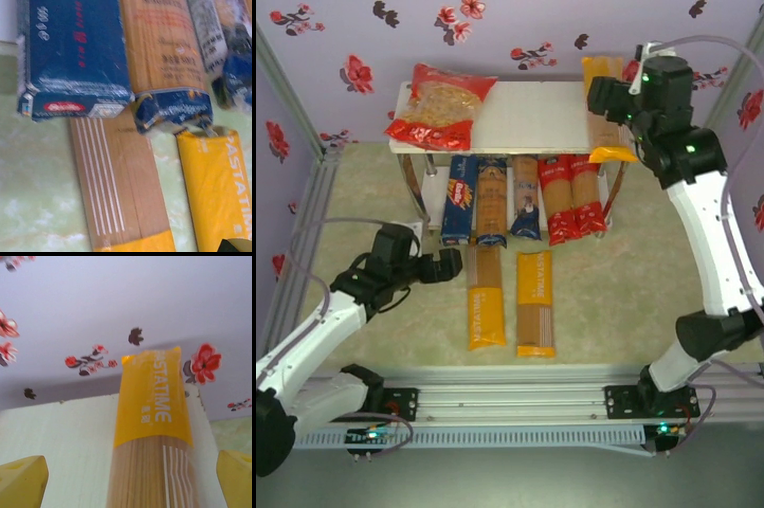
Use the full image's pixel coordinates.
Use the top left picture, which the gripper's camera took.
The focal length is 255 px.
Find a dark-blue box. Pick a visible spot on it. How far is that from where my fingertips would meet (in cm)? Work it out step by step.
Where the fingertips would meet: pixel (94, 234), depth ~ 9.5 cm
Dark-blue box: pixel (73, 58), depth ~ 15.6 cm
Forward = object depth - fingertip depth = 15.6 - 9.5 = 6.1 cm
Right of the fingertips ~ -1.2 cm
Down from the fingertips ~ -8.9 cm
Straight-line distance = sqrt(forward**2 + right**2 + down**2) = sqrt(6.1**2 + (-1.2)**2 + (-8.9)**2) = 10.9 cm
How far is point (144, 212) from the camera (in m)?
0.23
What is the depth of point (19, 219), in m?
0.22
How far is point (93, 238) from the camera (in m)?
0.23
